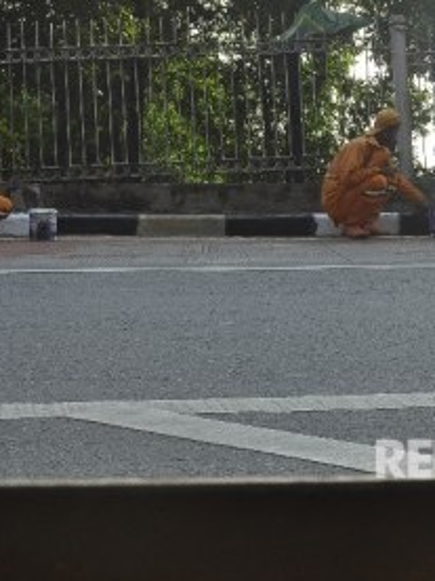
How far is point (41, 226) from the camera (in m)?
13.578
